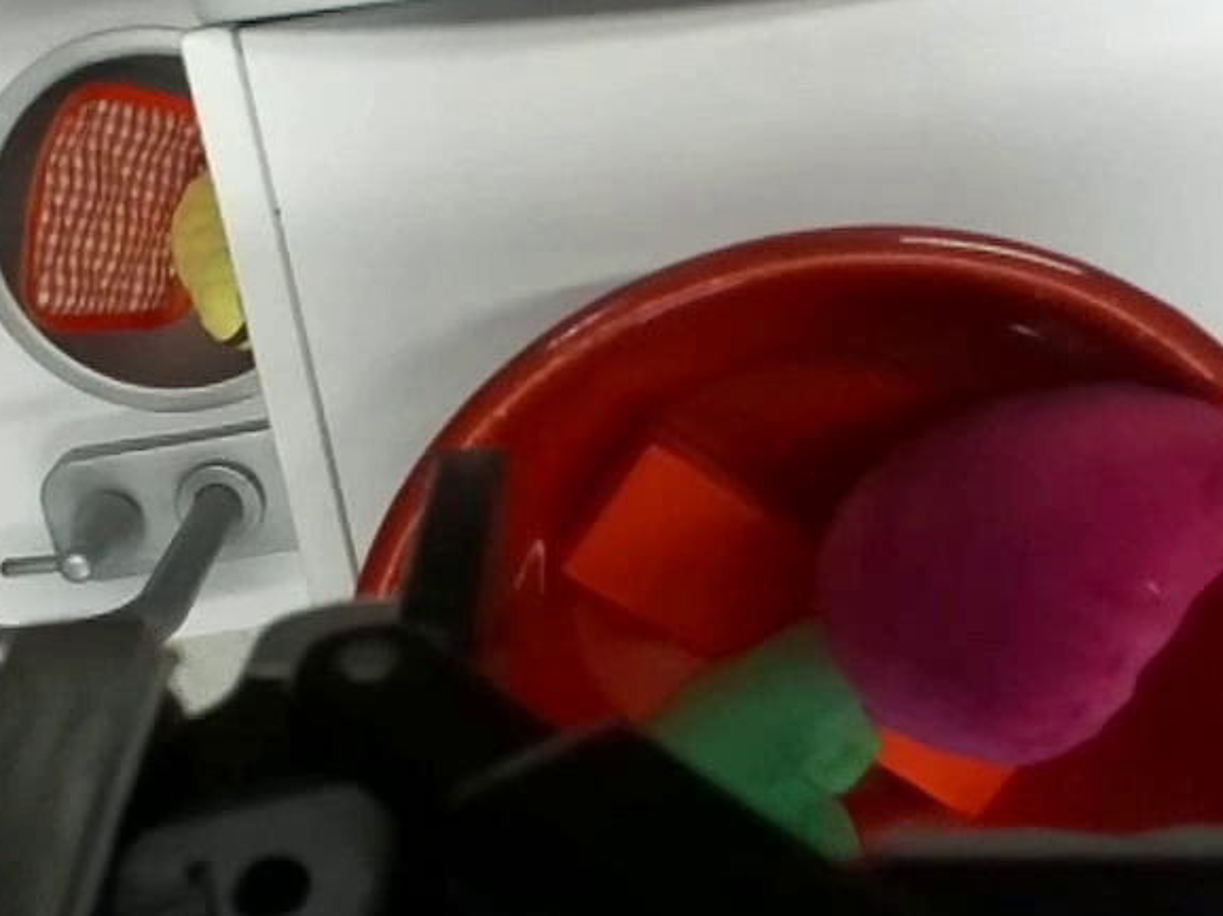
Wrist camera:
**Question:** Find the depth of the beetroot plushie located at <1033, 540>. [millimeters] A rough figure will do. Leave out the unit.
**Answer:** 226

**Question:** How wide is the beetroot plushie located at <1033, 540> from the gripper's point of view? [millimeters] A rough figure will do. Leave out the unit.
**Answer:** 51

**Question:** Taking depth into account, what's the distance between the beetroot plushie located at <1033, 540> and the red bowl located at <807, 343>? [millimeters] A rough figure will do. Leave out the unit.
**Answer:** 60

